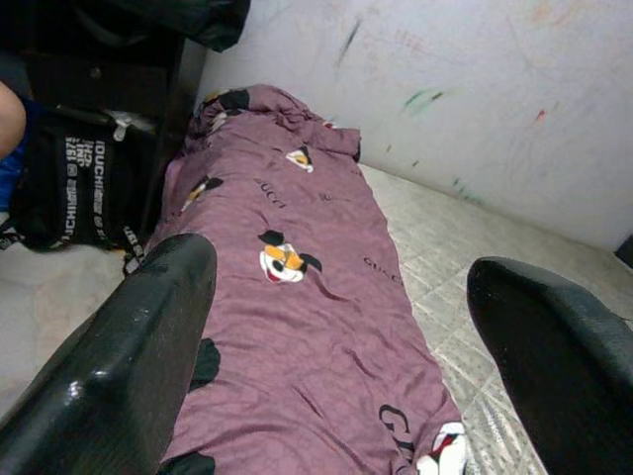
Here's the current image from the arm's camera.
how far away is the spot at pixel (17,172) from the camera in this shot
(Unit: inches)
40.9 inches
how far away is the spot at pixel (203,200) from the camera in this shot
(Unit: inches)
32.2 inches
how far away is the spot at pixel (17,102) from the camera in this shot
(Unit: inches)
25.6 inches
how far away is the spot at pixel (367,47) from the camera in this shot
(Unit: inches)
50.0 inches
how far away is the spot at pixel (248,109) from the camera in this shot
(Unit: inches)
48.5 inches
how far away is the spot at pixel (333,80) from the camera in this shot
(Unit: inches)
51.8 inches
